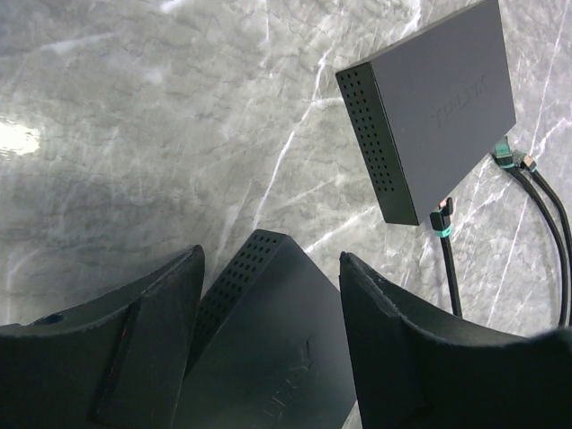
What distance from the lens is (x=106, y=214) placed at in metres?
0.131

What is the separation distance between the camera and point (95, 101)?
0.414 feet

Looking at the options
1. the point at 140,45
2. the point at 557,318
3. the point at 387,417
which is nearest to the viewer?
the point at 387,417

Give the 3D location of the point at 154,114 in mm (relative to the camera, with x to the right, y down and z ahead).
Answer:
(-52, -40, 139)

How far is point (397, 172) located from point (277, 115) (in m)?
0.077

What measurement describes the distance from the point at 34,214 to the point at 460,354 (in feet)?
0.428

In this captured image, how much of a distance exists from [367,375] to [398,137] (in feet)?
0.439

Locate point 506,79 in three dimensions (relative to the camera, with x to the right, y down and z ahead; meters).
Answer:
(0.171, -0.105, 0.271)

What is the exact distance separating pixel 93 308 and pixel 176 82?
97 mm

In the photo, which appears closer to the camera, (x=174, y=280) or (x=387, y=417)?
(x=387, y=417)

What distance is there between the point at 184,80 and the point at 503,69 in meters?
0.246

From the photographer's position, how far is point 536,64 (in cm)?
37.2

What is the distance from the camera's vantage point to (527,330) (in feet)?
1.329

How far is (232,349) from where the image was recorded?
0.137m

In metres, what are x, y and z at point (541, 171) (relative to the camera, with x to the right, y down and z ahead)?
(0.294, -0.050, 0.401)

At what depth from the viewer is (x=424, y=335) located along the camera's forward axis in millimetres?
64

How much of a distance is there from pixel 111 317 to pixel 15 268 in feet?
0.216

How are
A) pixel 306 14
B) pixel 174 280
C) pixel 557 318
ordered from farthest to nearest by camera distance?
1. pixel 557 318
2. pixel 306 14
3. pixel 174 280

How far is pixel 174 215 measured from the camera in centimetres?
14.6

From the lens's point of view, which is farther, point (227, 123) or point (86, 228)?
point (227, 123)

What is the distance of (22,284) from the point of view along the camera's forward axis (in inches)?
4.58

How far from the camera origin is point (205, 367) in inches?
5.15

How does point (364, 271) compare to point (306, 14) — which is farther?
point (306, 14)
